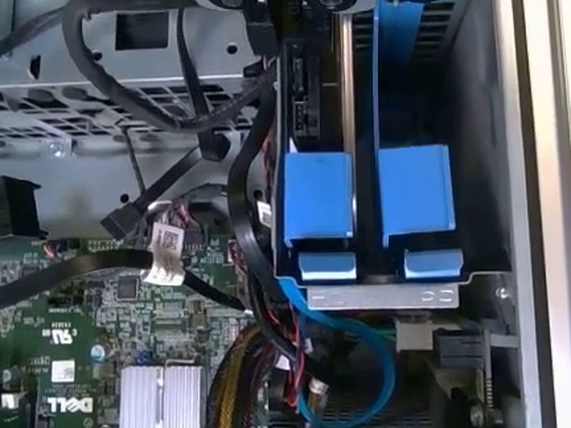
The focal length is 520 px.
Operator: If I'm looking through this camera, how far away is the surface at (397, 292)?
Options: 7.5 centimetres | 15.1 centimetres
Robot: 15.1 centimetres
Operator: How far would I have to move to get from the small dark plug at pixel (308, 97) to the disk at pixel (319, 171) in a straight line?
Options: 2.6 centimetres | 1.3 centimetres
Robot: 2.6 centimetres
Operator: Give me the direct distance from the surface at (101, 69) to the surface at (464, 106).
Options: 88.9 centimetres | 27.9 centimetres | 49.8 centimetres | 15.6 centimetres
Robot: 15.6 centimetres
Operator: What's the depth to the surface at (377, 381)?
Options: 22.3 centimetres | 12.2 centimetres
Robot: 22.3 centimetres
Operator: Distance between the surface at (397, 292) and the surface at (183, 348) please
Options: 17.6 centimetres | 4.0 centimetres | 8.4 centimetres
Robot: 17.6 centimetres
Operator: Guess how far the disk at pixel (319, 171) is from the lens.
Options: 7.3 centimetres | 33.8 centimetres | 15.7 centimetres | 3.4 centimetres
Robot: 15.7 centimetres
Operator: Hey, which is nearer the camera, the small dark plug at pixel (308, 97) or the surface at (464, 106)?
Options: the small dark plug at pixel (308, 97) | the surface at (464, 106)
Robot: the small dark plug at pixel (308, 97)
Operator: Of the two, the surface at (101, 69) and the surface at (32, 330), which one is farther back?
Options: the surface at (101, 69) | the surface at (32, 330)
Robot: the surface at (32, 330)
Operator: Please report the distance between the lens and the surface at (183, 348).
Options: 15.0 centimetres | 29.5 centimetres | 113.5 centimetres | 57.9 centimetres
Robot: 29.5 centimetres
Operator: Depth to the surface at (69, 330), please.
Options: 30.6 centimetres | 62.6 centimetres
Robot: 30.6 centimetres
